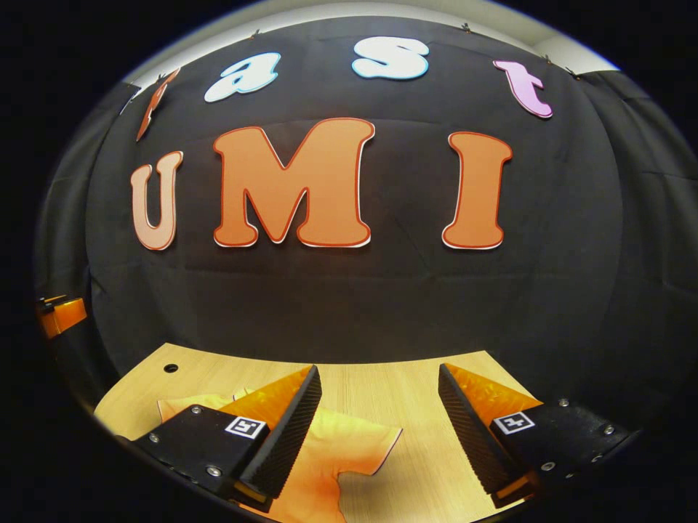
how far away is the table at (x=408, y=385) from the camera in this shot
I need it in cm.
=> Roughly 49.3 centimeters.
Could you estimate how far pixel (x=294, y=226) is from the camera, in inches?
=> 18.9 inches or so.
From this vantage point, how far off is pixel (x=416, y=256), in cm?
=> The depth is 49.6 centimeters.
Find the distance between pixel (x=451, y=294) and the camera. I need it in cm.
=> Estimated at 52.2 centimeters.
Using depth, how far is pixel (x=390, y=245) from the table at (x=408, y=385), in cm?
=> It comes to 39.6 centimeters.
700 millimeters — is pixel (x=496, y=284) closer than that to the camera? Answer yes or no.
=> Yes.
